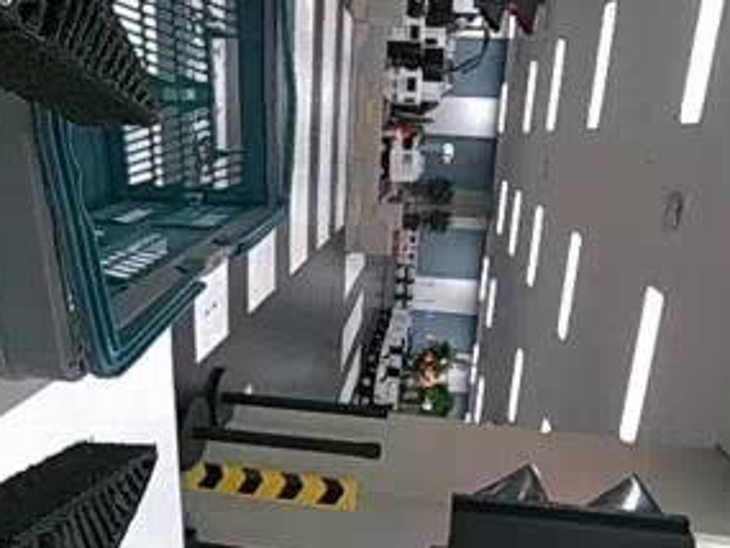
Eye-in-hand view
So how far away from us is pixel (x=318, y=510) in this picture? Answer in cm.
254.3 cm
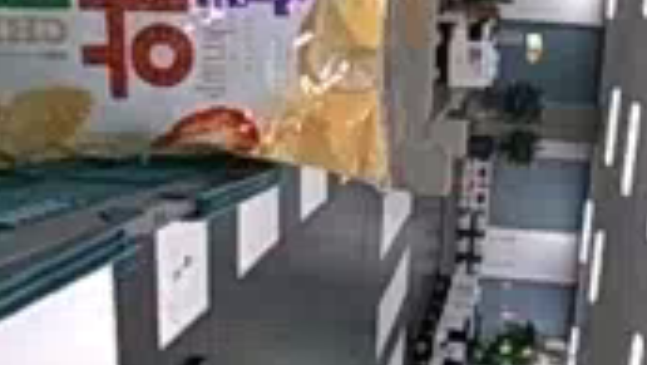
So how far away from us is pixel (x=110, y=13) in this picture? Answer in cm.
38.3 cm
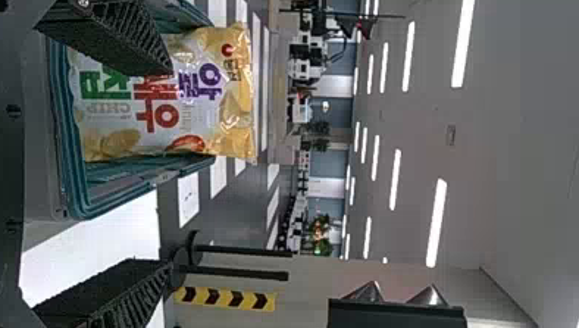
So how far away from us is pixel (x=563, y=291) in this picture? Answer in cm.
203.1 cm
